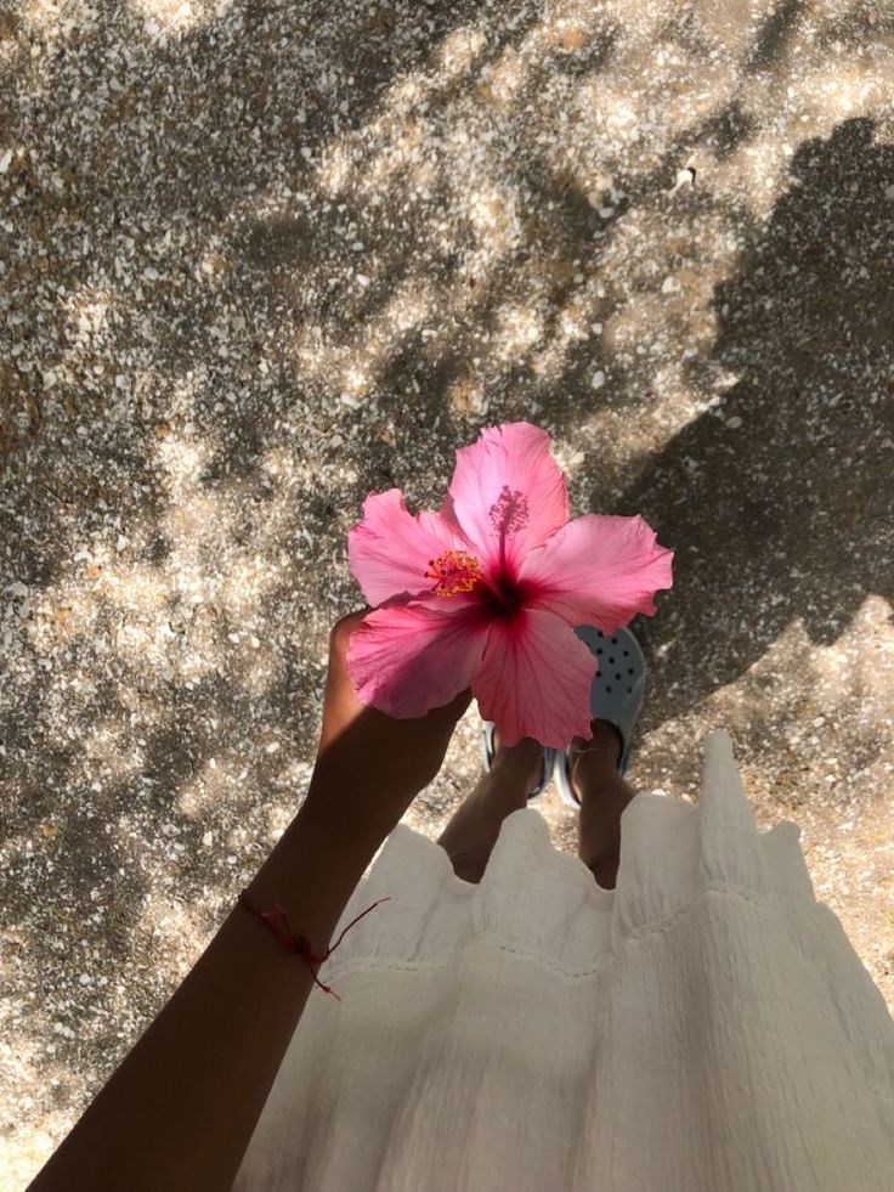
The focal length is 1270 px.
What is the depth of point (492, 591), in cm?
69.8
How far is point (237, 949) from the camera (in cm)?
64.0
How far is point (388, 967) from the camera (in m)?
0.708
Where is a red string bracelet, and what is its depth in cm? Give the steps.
Position in the image: (300, 941)
Endpoints: (239, 904), (335, 948)
Size in pixels = √((335 − 239)² + (948 − 904)²) = 106 px
Physical size ≈ 5.4 cm
Depth = focal length × physical size / size in pixels = 1270 × 5.4 / 106 = 64.7 cm
